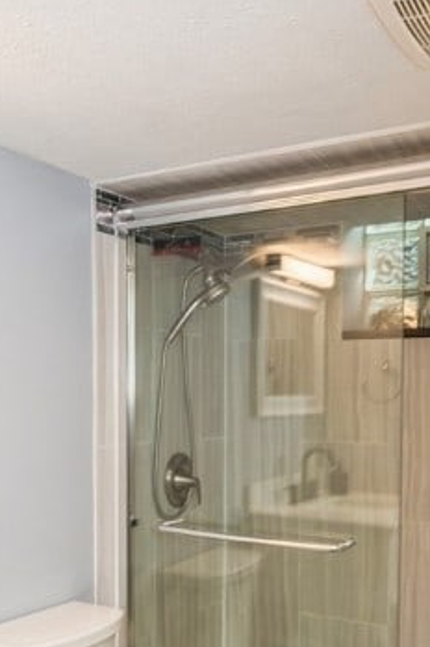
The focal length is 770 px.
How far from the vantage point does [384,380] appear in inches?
88.5

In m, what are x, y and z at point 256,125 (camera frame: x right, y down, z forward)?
(0.09, -0.46, 1.95)

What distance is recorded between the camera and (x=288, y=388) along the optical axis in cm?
240

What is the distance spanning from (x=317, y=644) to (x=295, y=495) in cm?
47

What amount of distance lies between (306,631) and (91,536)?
2.43ft

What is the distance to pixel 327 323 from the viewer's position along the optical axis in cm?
234

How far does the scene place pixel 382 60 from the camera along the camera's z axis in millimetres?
1625

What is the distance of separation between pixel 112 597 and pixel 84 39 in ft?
5.17

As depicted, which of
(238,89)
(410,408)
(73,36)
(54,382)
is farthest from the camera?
(410,408)

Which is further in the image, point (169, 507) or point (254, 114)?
point (169, 507)

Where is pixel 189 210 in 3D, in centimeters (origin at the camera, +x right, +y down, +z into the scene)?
(-8, -32, 233)

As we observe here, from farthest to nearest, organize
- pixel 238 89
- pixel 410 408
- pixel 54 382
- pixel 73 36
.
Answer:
pixel 410 408 → pixel 54 382 → pixel 238 89 → pixel 73 36

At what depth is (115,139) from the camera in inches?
79.1

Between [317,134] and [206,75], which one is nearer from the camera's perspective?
[206,75]

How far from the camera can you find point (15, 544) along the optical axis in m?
1.94

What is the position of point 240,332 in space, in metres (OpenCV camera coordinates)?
(0.07, 0.03, 2.46)

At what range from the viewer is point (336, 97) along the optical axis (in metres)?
1.81

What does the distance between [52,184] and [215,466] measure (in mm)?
1018

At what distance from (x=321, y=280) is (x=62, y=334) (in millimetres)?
768

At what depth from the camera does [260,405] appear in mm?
2451

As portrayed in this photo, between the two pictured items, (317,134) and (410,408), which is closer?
(317,134)

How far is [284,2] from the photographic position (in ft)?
4.56

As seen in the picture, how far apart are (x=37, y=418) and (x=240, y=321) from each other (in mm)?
730
